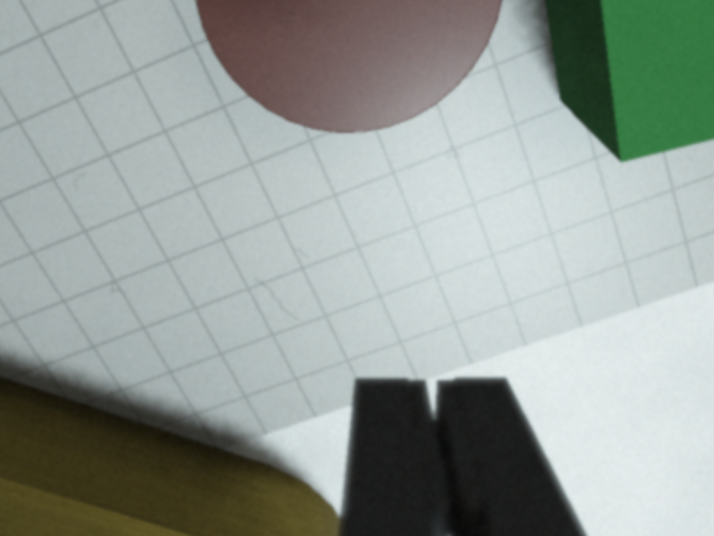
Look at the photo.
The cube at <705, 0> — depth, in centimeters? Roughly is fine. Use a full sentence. The depth of the cube at <705, 0> is 14 centimeters.
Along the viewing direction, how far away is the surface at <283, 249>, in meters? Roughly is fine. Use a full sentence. Measured from the camera, the surface at <283, 249> is 0.21 meters away.
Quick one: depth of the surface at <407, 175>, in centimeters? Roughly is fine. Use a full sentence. From the lens, the surface at <407, 175> is about 20 centimeters away.
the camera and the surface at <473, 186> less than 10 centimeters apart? no
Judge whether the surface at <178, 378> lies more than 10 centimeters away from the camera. yes
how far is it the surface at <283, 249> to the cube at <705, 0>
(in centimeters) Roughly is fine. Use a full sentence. The segment joining the surface at <283, 249> and the cube at <705, 0> has a length of 11 centimeters.
